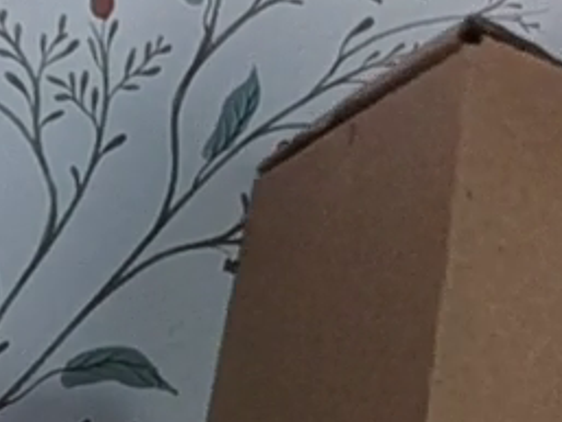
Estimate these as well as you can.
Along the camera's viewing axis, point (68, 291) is 166 millimeters out.
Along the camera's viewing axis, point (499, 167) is 109 millimeters out.
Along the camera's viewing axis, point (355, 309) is 123 millimeters out.
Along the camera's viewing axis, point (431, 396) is 97 millimeters out.
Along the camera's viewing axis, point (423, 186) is 114 millimeters out.
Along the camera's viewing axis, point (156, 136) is 182 millimeters out.
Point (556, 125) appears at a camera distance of 115 millimeters.
